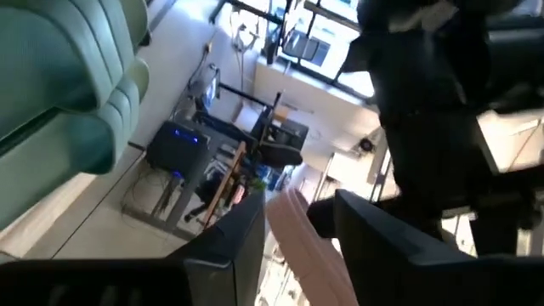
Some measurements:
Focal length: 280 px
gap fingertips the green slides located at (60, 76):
23.8 centimeters
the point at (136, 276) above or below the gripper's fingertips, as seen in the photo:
below
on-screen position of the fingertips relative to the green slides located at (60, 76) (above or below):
below
